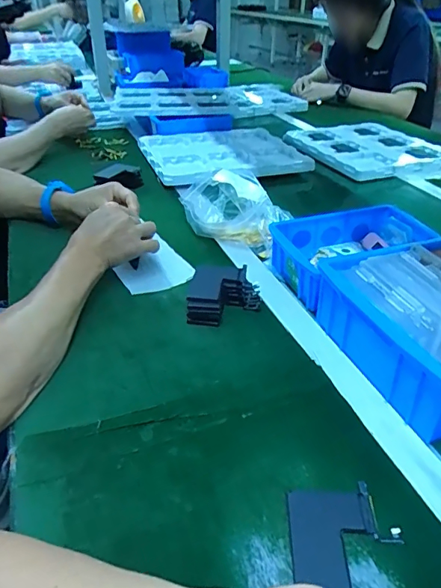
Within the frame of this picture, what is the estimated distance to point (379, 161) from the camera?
40.52 inches

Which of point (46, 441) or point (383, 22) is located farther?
point (383, 22)

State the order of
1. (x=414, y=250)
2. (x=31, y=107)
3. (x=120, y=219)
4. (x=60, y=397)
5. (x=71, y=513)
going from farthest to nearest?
(x=31, y=107), (x=120, y=219), (x=414, y=250), (x=60, y=397), (x=71, y=513)

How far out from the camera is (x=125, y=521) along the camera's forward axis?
341 mm

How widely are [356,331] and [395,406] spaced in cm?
8.4

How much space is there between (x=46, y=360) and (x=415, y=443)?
0.345 m

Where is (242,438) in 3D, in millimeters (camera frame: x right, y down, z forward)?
(19, 127, 406)

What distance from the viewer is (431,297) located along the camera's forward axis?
1.536ft

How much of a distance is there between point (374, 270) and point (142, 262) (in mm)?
300

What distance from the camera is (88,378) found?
457mm

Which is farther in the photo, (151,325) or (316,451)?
(151,325)

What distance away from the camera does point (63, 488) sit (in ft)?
1.191

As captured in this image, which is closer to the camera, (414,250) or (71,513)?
(71,513)

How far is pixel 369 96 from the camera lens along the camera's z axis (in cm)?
160.9

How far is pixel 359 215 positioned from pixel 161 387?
399 millimetres

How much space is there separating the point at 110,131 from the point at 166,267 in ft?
2.642

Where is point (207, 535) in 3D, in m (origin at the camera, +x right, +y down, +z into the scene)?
(-0.009, 0.174, 0.334)

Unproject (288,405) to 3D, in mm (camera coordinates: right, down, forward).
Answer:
(64, 105, 437)

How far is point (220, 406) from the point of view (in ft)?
1.426

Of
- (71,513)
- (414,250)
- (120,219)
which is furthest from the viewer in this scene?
(120,219)

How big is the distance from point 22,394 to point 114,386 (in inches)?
3.23

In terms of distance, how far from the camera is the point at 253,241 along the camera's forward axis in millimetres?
715

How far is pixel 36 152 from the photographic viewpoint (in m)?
0.972
